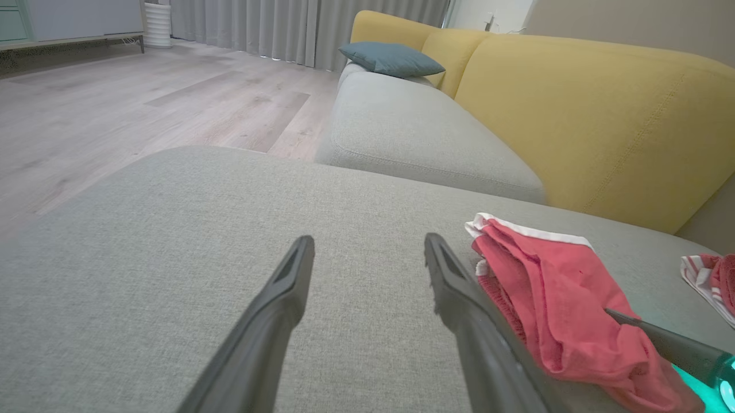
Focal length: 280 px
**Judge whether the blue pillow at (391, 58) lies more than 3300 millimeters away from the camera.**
No

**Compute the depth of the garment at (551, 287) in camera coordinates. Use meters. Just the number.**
0.191

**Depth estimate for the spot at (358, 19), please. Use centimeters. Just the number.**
247.4

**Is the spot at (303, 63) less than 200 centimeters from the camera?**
No

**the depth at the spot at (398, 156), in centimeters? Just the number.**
61.5

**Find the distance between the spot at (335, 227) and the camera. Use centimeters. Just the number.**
29.3

